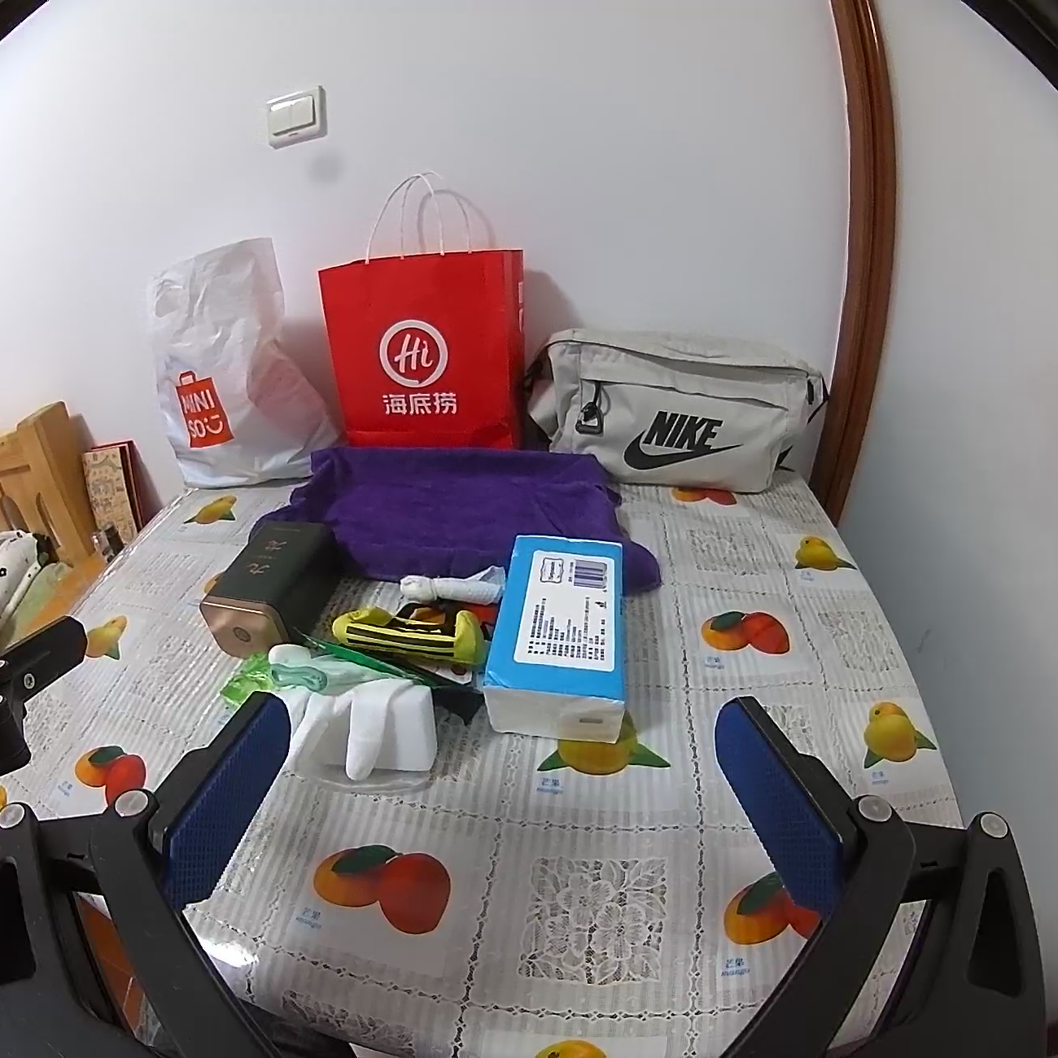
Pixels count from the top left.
narrower than 2 in, the blue box near [554, 670]? no
The blue box near [554, 670] vs the purple towel near [432, 512], which is nearer the lens? Reply in plain English. The nearer one is the blue box.
How far off is the purple towel near [432, 512] from the blue box near [554, 670]? Reply in plain English. roughly 11.8 in
